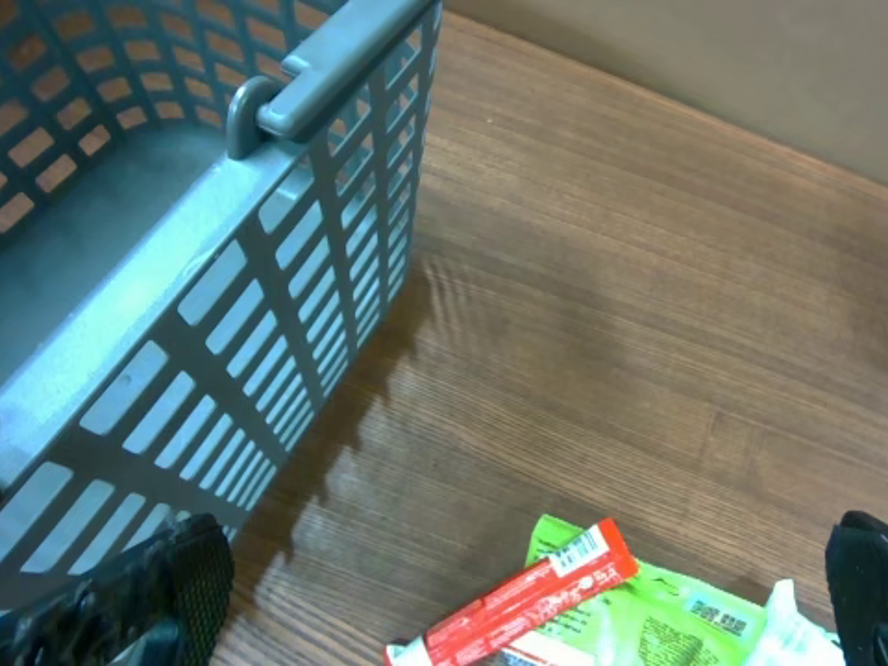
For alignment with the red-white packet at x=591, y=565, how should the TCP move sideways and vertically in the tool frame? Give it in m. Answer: right 0.033, then down 0.193
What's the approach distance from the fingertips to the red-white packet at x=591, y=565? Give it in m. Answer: 0.175
